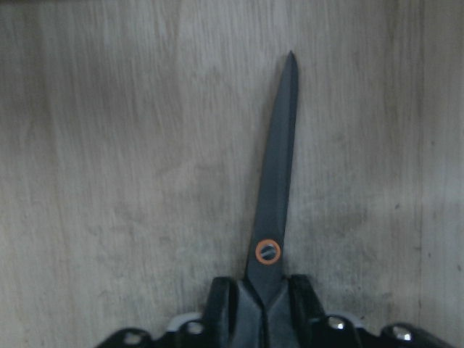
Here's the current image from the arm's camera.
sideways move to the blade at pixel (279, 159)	right: 0.7 centimetres
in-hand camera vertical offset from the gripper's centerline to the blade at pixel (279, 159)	up: 6.6 centimetres
